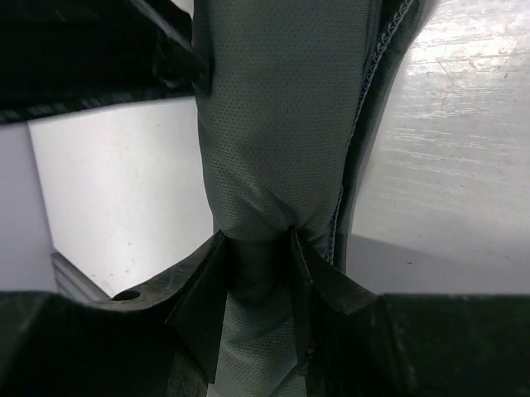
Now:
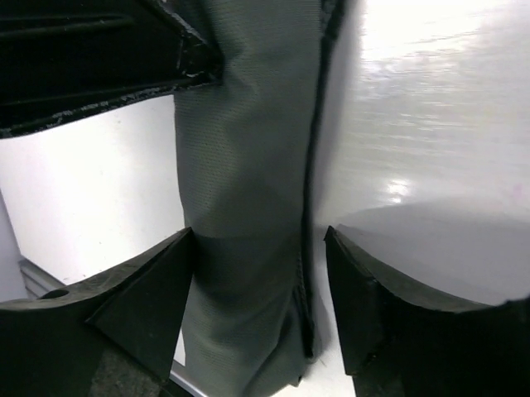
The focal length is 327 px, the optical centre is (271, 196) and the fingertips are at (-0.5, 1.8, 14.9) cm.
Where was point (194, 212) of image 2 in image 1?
[222, 214]
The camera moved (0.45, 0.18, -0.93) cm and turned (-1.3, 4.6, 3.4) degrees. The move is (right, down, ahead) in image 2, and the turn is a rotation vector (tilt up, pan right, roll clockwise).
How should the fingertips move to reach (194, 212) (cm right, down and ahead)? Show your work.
In image 1: (222, 214)
Lens distortion: small
Corrected for the turn = (222, 214) rotated by (1.3, -4.6, -3.4) degrees = (196, 210)
Parallax in x = 196 − 194 = 2 px, too small to triangulate
Estimated depth ≈ 13.8 cm
Right of the camera = (x − centre x) × depth / focal length = (194 − 271) × 13.8 / 327 = -3.2 cm
Down from the camera = (y − centre y) × depth / focal length = (212 − 196) × 13.8 / 327 = 0.7 cm
From the fingertips = (right, down, depth) − fingertips = (-3.2, 0.7, 13.8) − (-0.5, 1.8, 14.9) = (-2.7, -1.1, -1.1) cm
Is that point where the fingertips would close? maybe
